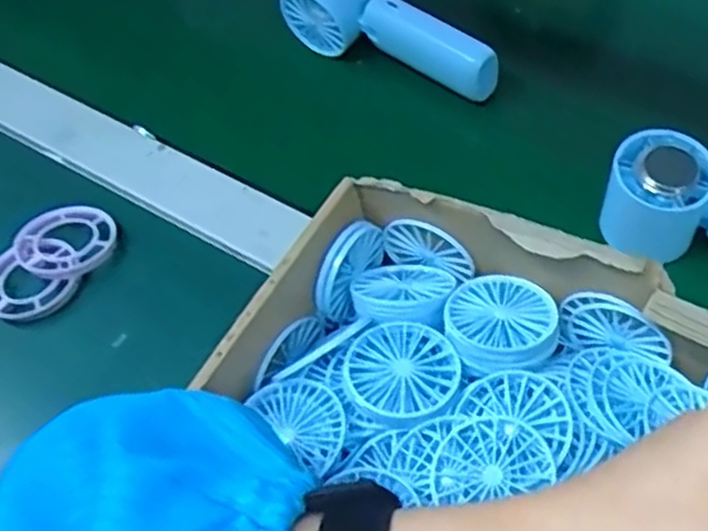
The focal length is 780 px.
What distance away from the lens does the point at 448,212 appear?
0.362 meters

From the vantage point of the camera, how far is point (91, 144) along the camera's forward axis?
1.762ft

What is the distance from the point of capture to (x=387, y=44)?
529 mm

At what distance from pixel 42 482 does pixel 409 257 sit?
214 mm

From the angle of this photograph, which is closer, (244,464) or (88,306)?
(244,464)

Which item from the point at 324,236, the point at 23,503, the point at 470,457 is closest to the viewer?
the point at 23,503

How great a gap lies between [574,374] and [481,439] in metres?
0.054

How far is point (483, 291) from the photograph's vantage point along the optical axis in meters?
0.370

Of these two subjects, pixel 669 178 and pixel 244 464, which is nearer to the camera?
pixel 244 464

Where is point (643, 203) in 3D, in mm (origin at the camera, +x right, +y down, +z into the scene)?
(149, -32, 380)

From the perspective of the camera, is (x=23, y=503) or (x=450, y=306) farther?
(x=450, y=306)

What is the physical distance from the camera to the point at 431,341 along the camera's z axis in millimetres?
364

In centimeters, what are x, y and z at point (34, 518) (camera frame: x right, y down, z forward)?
(-8.3, 6.8, 23.4)

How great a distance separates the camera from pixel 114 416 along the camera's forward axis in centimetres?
25.1

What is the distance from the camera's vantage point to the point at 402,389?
1.137 ft

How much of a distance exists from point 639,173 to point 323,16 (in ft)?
0.862

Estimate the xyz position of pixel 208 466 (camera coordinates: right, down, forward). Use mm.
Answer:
(-41, 59, 246)

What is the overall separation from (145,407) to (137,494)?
0.122 feet

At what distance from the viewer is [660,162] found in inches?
14.95

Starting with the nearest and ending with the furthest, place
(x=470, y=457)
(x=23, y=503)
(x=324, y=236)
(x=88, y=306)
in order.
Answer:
(x=23, y=503) → (x=470, y=457) → (x=324, y=236) → (x=88, y=306)

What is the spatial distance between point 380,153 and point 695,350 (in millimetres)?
999

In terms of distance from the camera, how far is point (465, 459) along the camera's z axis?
32.7 centimetres

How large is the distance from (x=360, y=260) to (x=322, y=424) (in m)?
0.086
